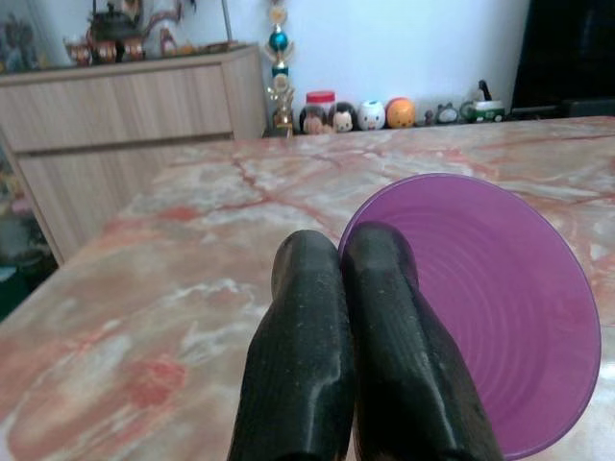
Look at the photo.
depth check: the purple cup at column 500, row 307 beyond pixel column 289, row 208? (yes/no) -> No
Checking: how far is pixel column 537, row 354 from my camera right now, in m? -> 0.11m from the camera.
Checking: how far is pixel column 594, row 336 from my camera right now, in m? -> Looks like 0.11m.
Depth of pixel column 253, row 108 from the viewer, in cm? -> Maybe 115cm.
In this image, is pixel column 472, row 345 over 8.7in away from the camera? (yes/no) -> No
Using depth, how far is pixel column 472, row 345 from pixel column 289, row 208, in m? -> About 0.39m apart.
